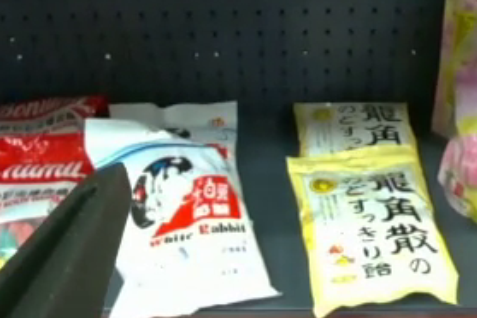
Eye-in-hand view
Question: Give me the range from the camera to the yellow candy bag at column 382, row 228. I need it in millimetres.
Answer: The yellow candy bag at column 382, row 228 sits about 485 mm away.

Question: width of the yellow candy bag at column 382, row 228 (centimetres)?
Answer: Around 11.7 cm, I'd say.

